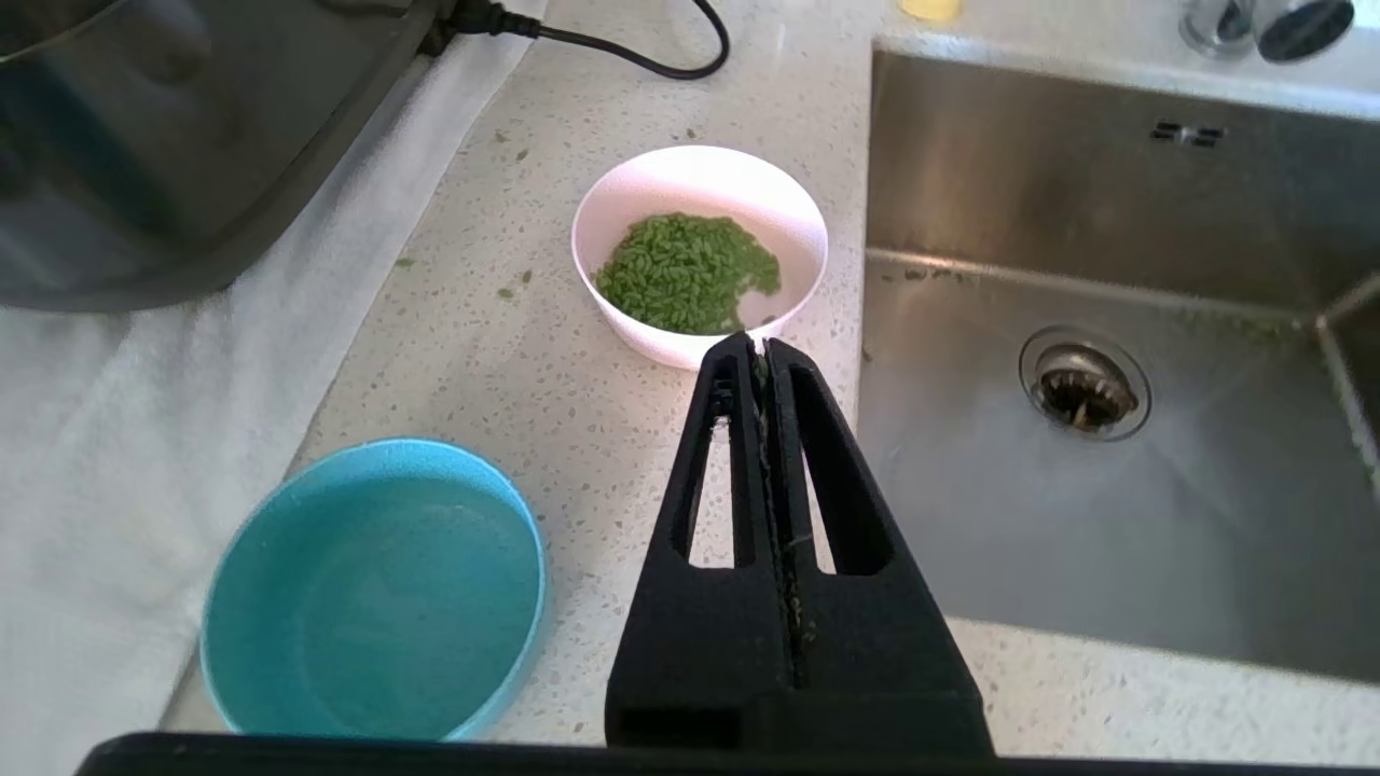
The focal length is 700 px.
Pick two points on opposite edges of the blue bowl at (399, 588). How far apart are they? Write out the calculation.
Actual span ≈ 11.1 cm
Opposite edges: (213, 582), (544, 593)
Apparent span = √((544 - 213)² + (593 - 582)²) = 331 px
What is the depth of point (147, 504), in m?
0.282
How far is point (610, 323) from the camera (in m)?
0.312
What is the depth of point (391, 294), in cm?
33.7
